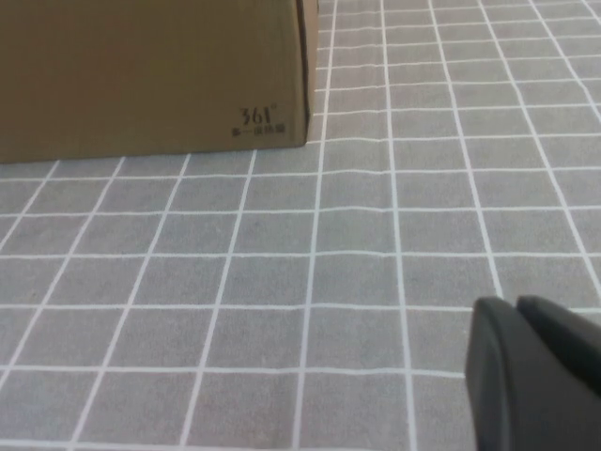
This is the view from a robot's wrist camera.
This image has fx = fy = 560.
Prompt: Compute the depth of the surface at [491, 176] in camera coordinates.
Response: about 0.363 metres

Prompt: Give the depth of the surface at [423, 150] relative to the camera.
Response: about 0.390 metres

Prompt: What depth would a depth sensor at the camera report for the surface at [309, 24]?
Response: about 0.389 metres

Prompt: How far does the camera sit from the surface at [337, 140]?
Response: about 0.409 metres

